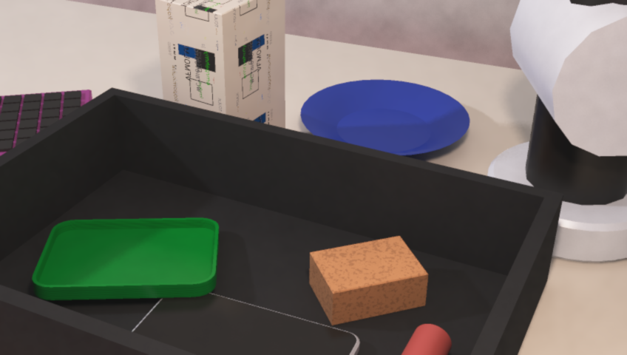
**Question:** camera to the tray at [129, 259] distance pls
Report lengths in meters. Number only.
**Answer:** 0.631

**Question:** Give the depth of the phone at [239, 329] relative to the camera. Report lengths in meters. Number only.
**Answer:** 0.567

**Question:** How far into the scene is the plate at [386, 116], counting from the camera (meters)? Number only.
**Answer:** 0.858

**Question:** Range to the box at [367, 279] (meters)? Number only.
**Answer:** 0.581

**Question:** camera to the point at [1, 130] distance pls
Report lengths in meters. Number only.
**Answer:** 0.791

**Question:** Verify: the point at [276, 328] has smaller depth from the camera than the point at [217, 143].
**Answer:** yes

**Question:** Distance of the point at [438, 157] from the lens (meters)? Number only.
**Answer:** 0.797

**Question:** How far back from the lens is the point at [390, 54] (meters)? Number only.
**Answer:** 1.005

